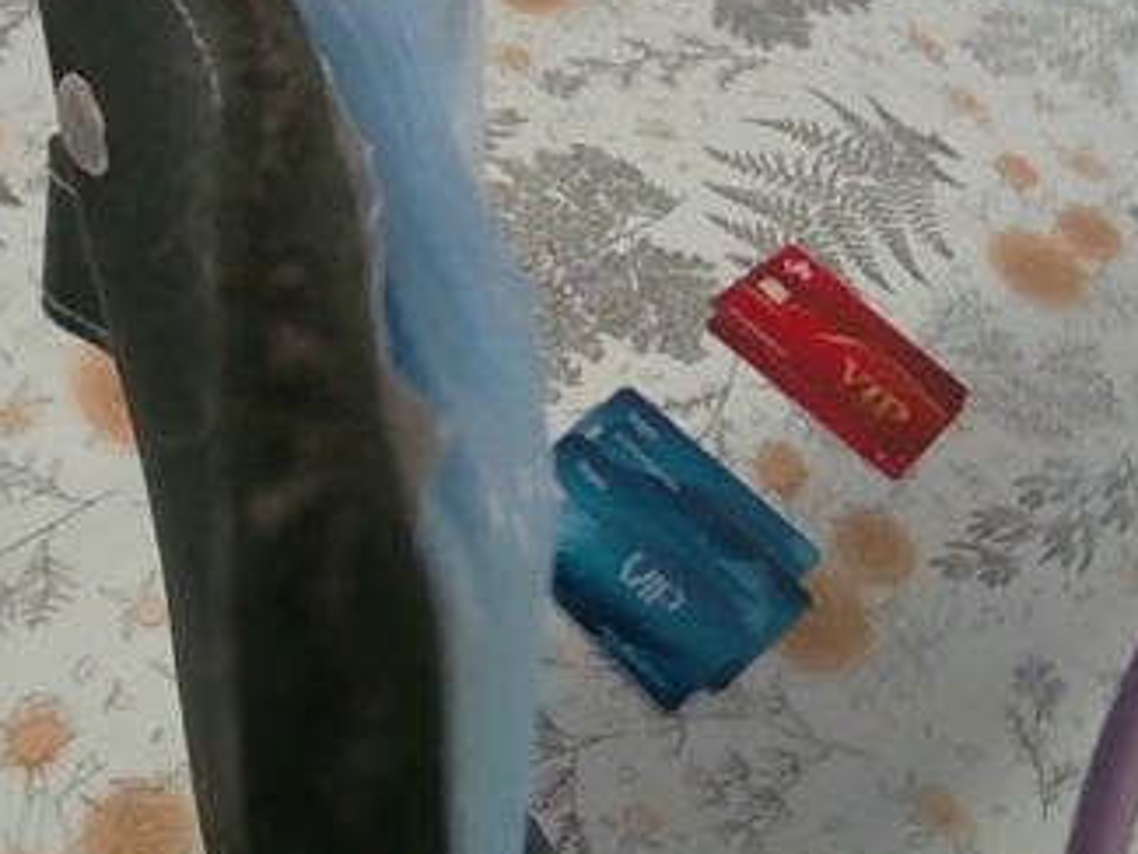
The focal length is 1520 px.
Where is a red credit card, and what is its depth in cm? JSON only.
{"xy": [800, 327], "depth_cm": 55.3}
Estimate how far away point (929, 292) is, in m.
0.58
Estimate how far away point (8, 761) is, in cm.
39.5
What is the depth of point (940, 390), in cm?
54.9
